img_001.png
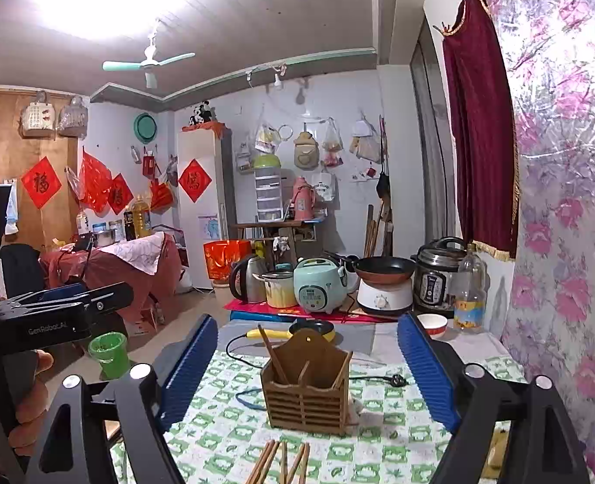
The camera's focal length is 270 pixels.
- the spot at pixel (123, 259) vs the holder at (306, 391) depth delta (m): 1.12
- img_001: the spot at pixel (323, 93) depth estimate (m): 2.40
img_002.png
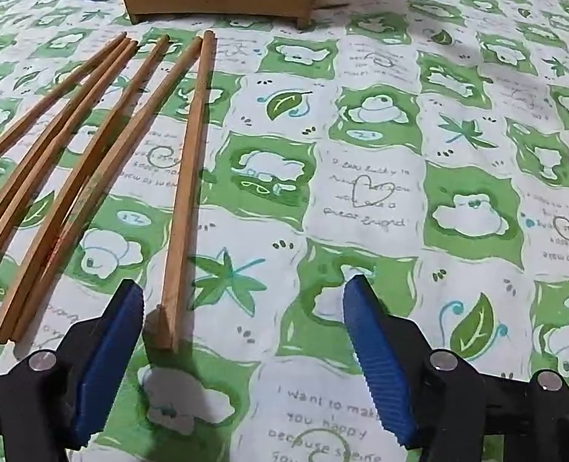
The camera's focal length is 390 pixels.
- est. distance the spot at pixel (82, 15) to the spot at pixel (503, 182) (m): 0.34
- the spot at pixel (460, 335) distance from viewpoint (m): 0.12
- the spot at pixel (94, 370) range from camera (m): 0.07
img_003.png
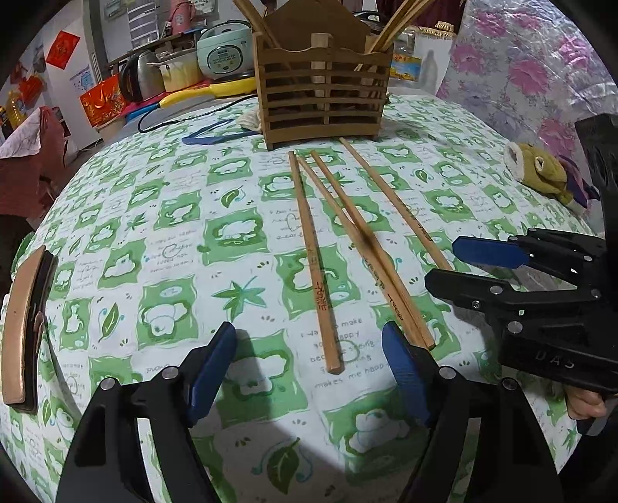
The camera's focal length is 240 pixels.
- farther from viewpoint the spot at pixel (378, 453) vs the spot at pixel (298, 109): spot at pixel (298, 109)
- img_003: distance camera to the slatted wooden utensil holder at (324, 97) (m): 0.21
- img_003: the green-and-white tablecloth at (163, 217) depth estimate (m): 0.17
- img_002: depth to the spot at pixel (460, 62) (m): 0.20
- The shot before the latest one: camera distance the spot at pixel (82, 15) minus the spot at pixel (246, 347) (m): 0.14
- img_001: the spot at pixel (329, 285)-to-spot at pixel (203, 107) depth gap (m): 1.45
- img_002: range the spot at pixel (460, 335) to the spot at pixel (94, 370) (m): 0.11
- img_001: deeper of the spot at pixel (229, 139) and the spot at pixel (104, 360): spot at pixel (229, 139)
